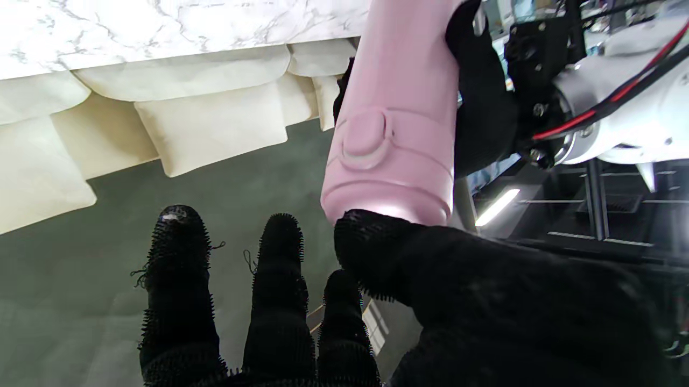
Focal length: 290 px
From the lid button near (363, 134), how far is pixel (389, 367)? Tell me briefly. Looks like 909 mm.
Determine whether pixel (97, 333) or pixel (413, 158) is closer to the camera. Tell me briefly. Looks like pixel (413, 158).
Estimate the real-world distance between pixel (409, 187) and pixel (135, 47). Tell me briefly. The distance is about 417 mm.
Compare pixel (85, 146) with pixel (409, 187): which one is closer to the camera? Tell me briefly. It looks like pixel (409, 187) is nearer.
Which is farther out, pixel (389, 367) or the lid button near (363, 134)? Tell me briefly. My answer is pixel (389, 367).
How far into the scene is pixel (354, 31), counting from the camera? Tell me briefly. About 639 mm.
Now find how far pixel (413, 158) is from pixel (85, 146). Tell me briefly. About 573 mm.
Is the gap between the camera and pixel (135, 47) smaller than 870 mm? Yes
